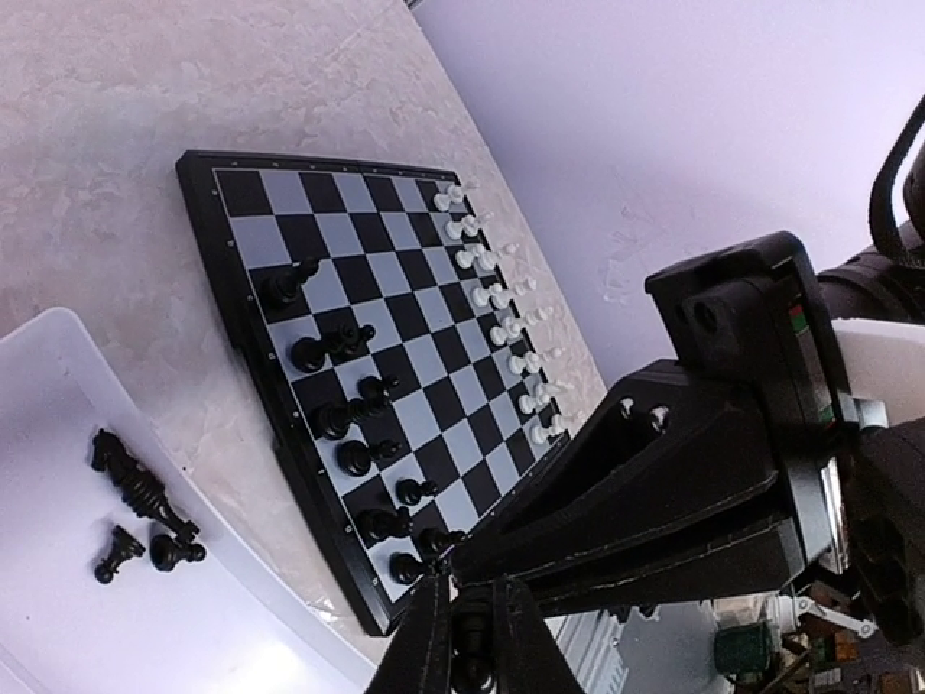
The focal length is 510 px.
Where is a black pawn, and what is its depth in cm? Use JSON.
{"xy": [409, 490], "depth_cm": 27.8}
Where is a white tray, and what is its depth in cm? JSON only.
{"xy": [217, 625], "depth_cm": 18.2}
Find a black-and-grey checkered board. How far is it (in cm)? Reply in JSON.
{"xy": [364, 217], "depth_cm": 33.9}
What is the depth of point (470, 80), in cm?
65.6
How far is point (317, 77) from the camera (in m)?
0.38
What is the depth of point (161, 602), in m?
0.17
